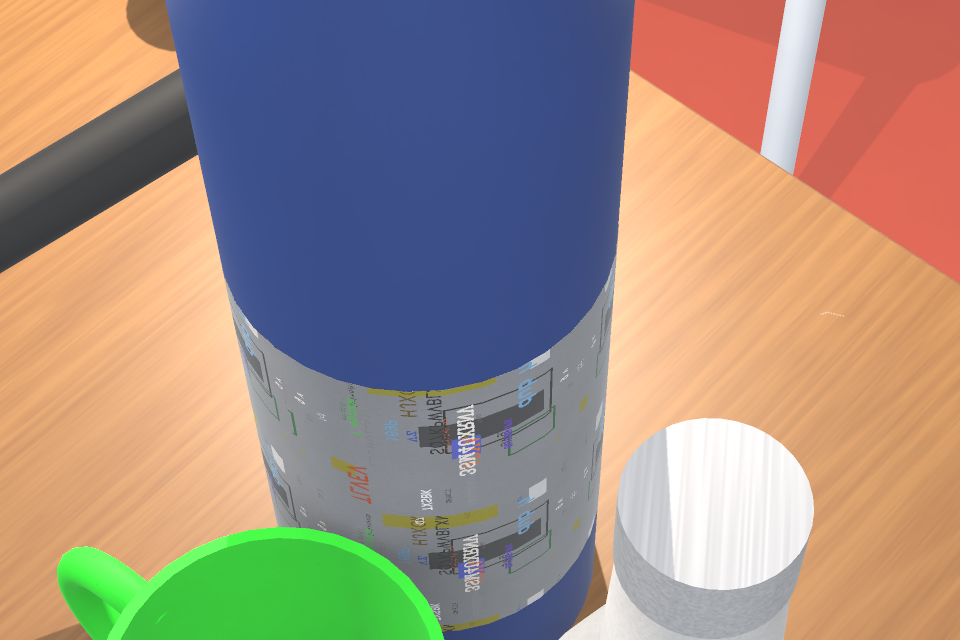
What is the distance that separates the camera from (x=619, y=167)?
1.257ft

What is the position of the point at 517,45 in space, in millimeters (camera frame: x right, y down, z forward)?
(6, -47, 326)

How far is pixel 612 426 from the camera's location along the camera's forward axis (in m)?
0.568

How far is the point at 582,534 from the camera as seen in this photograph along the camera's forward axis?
1.614 feet

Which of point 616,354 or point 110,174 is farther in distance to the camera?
point 616,354

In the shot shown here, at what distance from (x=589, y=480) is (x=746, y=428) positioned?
17.8 centimetres

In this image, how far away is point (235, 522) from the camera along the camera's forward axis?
0.551m

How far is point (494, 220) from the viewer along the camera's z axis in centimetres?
35.0

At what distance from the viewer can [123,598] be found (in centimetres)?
45.5

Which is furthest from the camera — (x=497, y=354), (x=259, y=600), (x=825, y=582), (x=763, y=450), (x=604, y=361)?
(x=825, y=582)

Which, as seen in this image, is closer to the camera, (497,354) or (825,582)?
(497,354)

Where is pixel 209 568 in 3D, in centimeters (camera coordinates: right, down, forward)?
(-6.5, 6.0, 45.4)

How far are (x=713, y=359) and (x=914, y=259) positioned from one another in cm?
7.6

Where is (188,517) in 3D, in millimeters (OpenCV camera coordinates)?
(-85, 58, 553)

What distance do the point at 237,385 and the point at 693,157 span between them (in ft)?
0.555

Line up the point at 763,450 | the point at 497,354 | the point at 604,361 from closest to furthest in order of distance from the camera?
the point at 763,450 → the point at 497,354 → the point at 604,361

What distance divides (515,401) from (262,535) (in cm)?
8.3

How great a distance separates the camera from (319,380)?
0.398m

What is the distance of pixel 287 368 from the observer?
40.3 cm

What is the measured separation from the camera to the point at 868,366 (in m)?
0.579

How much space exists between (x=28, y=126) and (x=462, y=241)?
12.85 inches

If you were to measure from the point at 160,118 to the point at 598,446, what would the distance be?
0.139 metres

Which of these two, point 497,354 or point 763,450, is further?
point 497,354
